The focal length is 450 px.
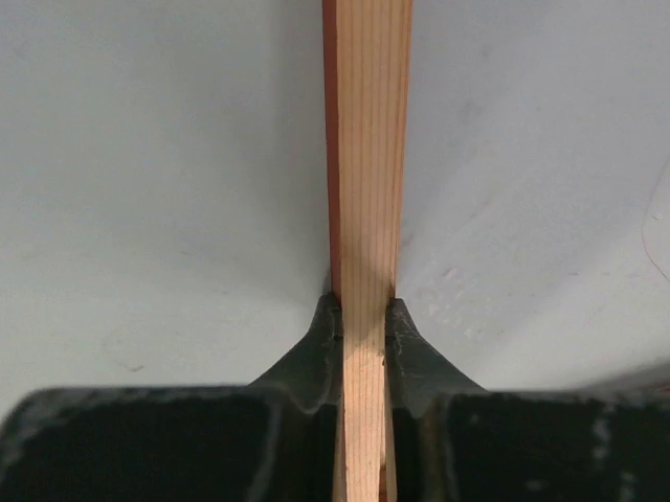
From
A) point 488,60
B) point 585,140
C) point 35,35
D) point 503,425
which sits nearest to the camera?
point 503,425

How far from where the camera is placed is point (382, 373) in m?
0.151

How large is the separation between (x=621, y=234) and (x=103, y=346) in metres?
0.189

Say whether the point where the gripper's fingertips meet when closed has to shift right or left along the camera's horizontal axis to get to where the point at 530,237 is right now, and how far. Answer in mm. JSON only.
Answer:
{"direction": "right", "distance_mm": 60}

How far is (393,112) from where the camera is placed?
0.358ft

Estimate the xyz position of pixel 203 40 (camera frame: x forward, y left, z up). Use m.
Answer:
(0.105, 0.030, 0.048)

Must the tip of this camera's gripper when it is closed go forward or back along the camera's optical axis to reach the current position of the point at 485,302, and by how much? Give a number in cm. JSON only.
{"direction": "forward", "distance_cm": 2.2}

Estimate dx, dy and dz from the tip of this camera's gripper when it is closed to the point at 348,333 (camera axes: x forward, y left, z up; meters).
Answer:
(-0.010, 0.008, -0.006)

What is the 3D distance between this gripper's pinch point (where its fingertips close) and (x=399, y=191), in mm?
45

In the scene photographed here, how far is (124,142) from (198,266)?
3.9 cm

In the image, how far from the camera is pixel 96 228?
0.122m

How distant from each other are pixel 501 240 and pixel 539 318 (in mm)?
51

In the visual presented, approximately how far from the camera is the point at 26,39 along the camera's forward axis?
0.322 feet

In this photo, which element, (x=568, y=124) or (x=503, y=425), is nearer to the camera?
(x=503, y=425)

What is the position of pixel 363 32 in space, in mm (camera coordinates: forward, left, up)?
(100, -7, 49)

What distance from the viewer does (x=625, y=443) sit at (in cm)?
3.0

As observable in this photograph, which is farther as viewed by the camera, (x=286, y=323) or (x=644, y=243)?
(x=644, y=243)

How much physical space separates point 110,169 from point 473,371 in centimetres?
15.6

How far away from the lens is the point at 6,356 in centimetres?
13.6

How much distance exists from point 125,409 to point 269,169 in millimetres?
95

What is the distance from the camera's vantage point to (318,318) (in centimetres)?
12.3

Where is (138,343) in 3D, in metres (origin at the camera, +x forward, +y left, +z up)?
(0.144, 0.060, -0.029)

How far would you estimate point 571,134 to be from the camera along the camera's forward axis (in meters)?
0.139

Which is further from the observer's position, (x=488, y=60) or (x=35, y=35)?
(x=488, y=60)

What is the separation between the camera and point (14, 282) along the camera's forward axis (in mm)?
125

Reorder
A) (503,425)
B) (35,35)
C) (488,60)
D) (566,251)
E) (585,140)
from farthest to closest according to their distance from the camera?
(566,251), (585,140), (488,60), (35,35), (503,425)

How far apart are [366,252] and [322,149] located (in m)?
0.031
